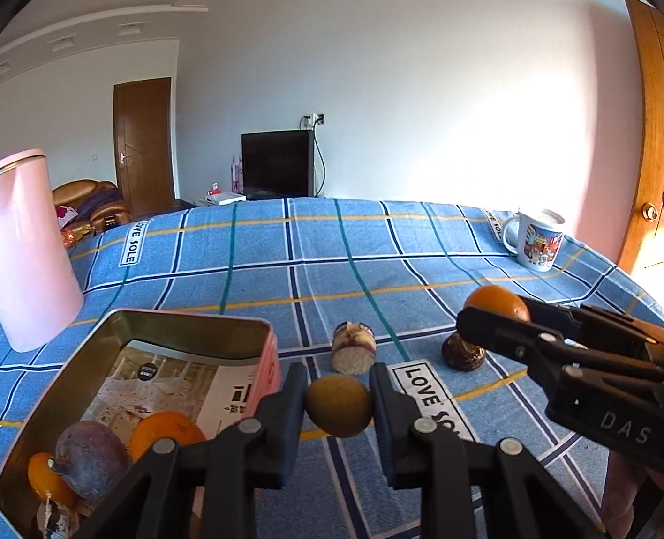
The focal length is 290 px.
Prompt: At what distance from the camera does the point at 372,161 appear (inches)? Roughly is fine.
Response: It's about 58 inches away.

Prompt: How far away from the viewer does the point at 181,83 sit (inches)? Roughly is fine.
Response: Approximately 118 inches.

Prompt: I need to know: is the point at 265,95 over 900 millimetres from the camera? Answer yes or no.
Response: yes

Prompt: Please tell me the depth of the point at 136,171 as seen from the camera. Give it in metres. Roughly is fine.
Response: Close to 3.26 metres.

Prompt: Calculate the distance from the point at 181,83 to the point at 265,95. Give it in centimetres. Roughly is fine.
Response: They're about 231 centimetres apart.

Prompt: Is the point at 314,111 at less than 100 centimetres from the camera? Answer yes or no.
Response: no

